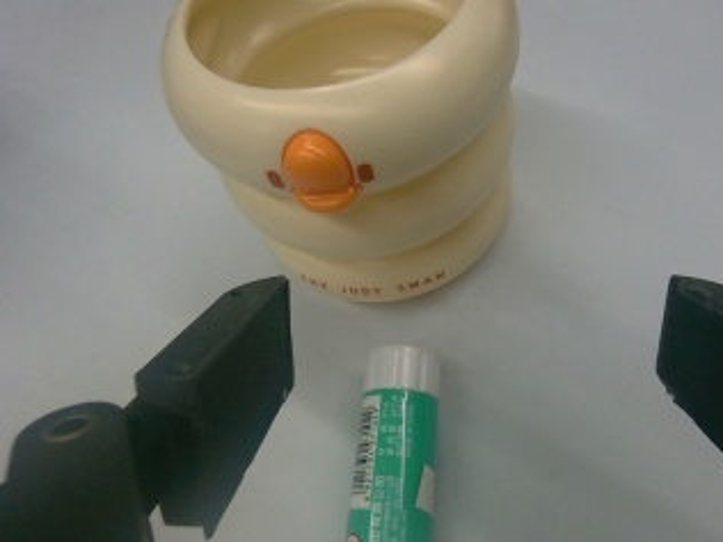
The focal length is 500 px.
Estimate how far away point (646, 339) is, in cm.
18.0
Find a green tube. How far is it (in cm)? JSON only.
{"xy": [394, 472], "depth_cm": 14.3}
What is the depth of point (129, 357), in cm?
19.8
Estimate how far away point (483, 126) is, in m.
0.13
